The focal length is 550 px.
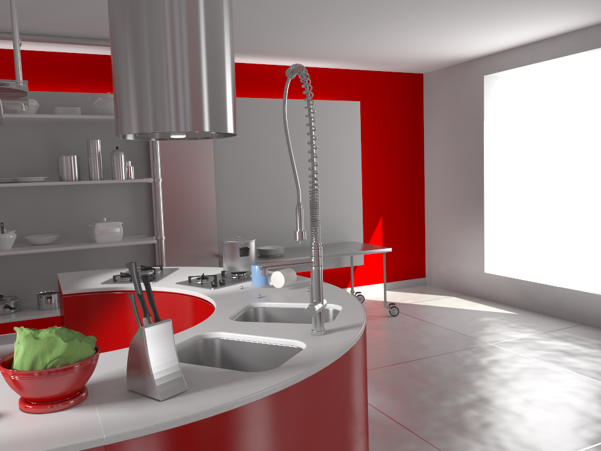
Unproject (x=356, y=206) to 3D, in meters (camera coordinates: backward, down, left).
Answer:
(-6.10, -0.21, -0.61)

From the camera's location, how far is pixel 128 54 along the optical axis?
2689mm

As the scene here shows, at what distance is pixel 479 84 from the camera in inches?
234

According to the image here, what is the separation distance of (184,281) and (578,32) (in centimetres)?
411

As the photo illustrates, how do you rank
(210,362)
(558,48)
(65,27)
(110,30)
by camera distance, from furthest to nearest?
1. (558,48)
2. (65,27)
3. (110,30)
4. (210,362)

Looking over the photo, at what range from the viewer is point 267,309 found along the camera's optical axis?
7.79 feet

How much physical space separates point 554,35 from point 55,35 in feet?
14.1

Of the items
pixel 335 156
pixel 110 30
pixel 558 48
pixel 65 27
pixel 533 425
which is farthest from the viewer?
pixel 335 156

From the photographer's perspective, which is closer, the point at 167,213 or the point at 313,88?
the point at 167,213

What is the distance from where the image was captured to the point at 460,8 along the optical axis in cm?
408

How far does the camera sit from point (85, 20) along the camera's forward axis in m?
4.03

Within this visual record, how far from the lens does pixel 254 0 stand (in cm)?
373

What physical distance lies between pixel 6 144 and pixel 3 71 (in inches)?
28.1

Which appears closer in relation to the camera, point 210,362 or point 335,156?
point 210,362

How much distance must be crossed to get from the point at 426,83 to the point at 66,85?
405cm

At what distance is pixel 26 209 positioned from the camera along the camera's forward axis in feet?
15.3

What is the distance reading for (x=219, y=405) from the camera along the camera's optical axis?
1314 mm

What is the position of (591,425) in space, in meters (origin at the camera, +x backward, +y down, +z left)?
(-3.05, 1.10, -1.59)

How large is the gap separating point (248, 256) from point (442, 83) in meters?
4.39

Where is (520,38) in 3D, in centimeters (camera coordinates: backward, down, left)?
(-509, -171, -202)

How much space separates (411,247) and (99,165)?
390 cm

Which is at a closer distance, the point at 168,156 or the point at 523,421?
the point at 523,421

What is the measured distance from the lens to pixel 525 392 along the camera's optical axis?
139 inches
